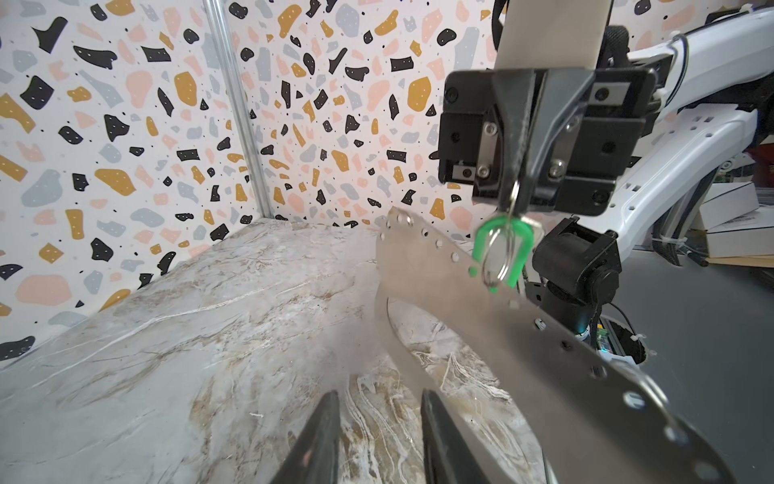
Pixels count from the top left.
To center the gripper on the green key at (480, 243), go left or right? right
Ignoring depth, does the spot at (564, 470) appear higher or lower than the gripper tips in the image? lower
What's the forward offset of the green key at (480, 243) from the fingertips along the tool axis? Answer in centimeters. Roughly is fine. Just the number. 3
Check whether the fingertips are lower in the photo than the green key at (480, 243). yes
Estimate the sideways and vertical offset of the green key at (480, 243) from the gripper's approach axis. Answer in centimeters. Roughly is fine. 4 right and 4 up
